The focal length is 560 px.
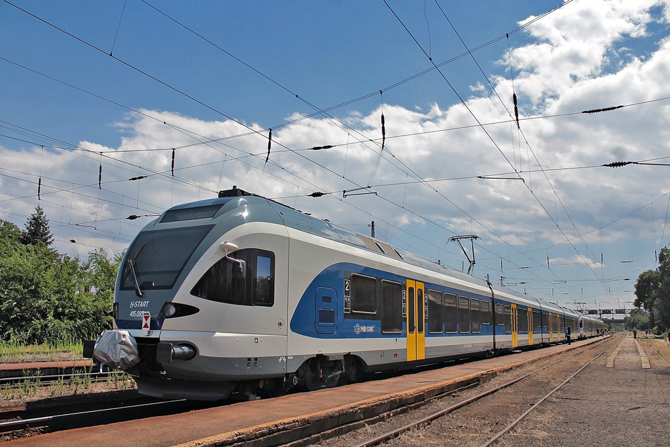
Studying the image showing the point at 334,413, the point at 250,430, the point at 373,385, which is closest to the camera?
the point at 250,430

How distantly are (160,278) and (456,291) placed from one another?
514 inches

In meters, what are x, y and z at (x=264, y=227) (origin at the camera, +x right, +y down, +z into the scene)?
(-1.26, 0.07, 9.89)

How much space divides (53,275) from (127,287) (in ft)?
56.1

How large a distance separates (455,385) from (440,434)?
459 cm

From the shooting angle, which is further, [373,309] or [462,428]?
[373,309]

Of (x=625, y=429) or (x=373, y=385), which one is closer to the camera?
(x=625, y=429)

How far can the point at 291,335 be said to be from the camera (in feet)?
33.6

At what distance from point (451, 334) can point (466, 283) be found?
3.28 metres

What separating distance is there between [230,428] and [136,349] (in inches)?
99.5

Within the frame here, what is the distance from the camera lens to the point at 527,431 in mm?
9266

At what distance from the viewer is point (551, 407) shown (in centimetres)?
1173

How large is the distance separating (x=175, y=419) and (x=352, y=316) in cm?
554

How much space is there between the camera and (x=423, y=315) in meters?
16.4

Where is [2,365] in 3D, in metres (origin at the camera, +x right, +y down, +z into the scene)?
(-9.26, 3.96, 15.59)

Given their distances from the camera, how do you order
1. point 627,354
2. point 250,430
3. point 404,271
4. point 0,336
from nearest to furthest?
1. point 250,430
2. point 404,271
3. point 0,336
4. point 627,354

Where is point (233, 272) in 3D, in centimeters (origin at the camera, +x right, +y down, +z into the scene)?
(-167, 81, 920)

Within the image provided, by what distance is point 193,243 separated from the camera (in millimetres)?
9227

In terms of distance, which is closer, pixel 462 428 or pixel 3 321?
pixel 462 428

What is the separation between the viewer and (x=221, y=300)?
8.97m

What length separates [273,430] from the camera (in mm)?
6891

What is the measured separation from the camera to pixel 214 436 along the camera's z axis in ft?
20.3

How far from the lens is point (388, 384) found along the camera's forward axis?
12336 millimetres
